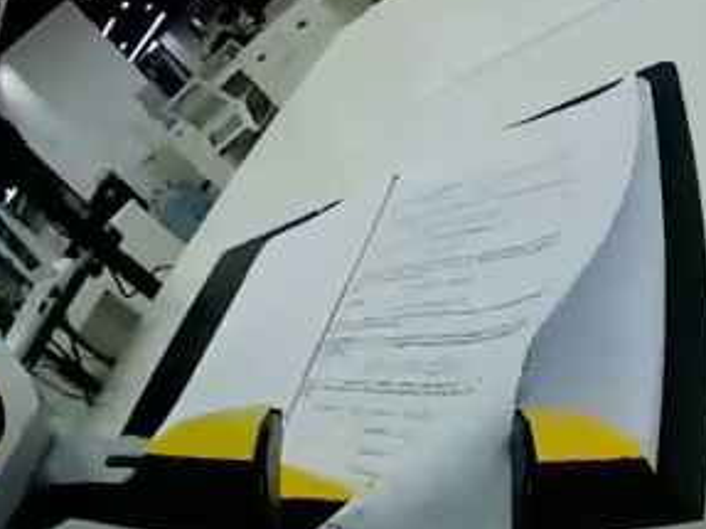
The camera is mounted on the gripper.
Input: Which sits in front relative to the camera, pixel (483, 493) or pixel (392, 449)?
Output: Pixel (483, 493) is closer.
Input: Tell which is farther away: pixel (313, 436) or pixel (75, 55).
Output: Farther: pixel (75, 55)
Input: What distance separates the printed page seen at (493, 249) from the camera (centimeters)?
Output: Around 23.7cm.
